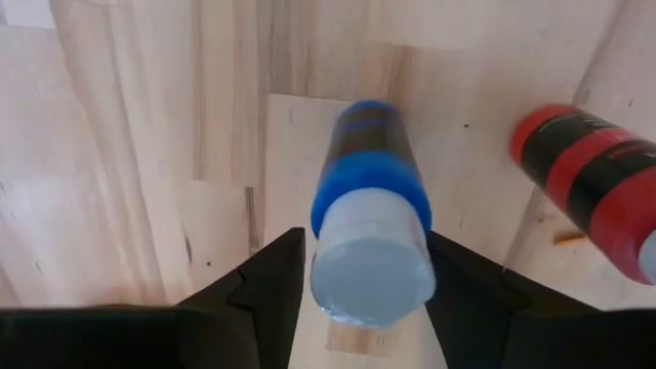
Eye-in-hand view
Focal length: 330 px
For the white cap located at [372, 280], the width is 24mm.
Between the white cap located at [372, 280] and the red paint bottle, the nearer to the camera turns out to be the white cap.
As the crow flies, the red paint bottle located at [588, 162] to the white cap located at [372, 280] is 88mm.
